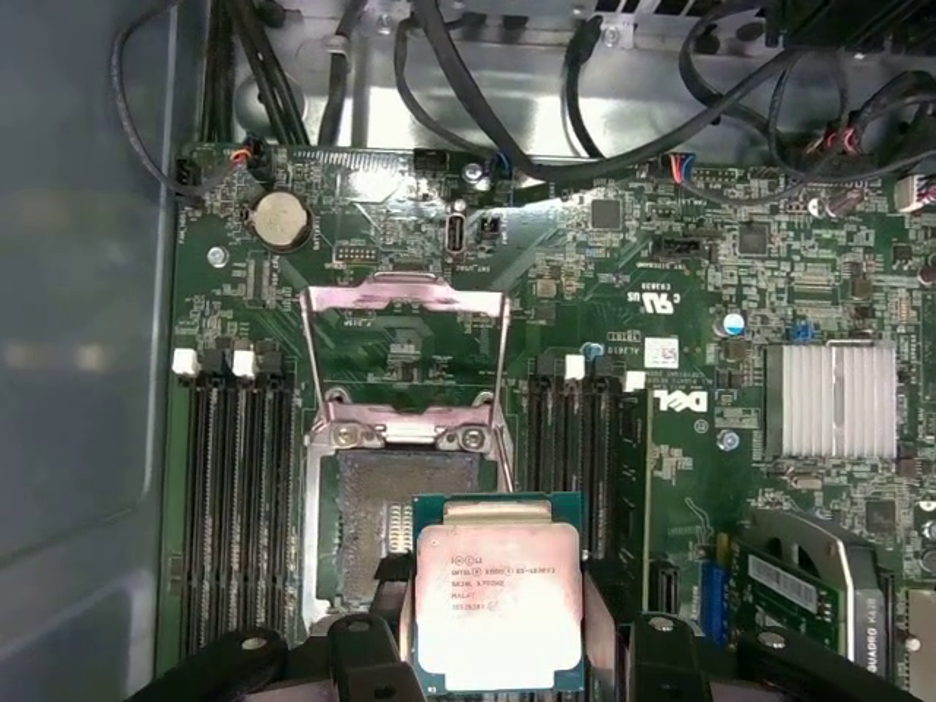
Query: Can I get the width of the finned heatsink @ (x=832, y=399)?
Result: 48mm.
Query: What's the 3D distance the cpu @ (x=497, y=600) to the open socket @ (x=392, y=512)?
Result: 76mm.
